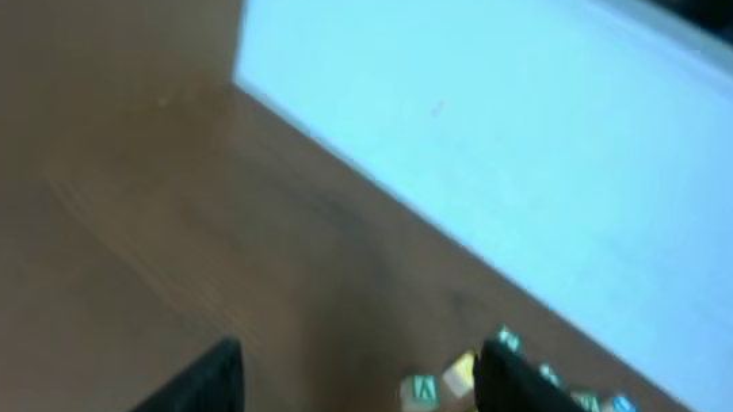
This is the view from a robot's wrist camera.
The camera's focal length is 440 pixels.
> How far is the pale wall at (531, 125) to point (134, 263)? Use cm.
49.1 cm
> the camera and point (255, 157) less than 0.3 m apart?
no
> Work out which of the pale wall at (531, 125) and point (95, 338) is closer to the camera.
point (95, 338)
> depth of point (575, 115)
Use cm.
50.8 cm
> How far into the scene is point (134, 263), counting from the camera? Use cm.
48.3 cm
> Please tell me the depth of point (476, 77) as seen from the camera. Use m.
0.547 m
